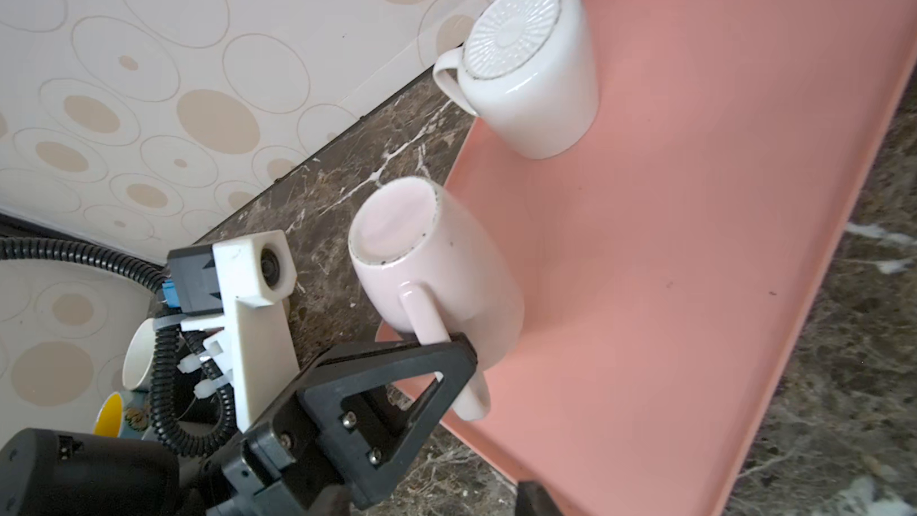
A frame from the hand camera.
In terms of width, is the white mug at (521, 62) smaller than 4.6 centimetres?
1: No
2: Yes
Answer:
1: No
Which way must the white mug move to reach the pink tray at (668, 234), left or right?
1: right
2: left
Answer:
1: right
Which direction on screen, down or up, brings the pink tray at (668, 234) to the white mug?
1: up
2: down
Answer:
1: up
